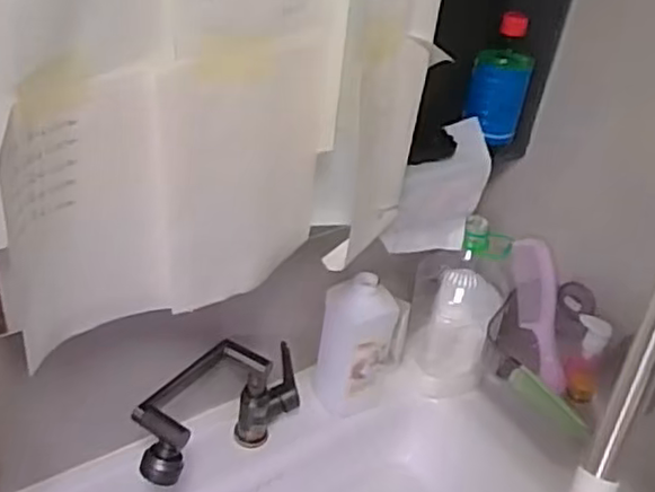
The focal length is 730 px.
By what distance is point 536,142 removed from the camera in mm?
1012

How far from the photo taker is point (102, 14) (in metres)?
0.534

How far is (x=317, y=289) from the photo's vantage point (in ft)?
3.565

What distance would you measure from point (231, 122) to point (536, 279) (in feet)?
1.823

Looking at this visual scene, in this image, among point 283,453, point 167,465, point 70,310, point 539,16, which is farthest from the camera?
point 283,453

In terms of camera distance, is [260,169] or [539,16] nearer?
[260,169]

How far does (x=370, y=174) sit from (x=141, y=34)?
316 millimetres

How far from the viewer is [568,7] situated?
92.1cm

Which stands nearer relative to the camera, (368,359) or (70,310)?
(70,310)

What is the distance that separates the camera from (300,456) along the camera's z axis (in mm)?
1042

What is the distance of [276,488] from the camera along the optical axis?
1.015 metres

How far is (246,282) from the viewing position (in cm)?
74.9

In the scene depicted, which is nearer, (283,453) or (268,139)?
(268,139)

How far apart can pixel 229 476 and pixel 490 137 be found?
1.892 feet

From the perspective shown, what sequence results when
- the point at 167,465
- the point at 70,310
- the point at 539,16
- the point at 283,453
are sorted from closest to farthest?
the point at 70,310
the point at 167,465
the point at 539,16
the point at 283,453

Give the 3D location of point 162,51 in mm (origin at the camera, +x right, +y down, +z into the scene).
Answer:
(-133, -158, 581)

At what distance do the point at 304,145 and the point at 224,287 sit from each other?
16.4 cm

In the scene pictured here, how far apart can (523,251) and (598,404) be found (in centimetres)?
22.1

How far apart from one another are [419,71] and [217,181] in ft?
0.857

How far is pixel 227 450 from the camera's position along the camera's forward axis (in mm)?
1007

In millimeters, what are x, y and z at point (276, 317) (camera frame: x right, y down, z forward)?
(-75, 105, 1071)

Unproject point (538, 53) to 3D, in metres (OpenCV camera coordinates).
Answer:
(0.266, -0.245, 0.951)

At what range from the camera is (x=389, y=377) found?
111.2 cm
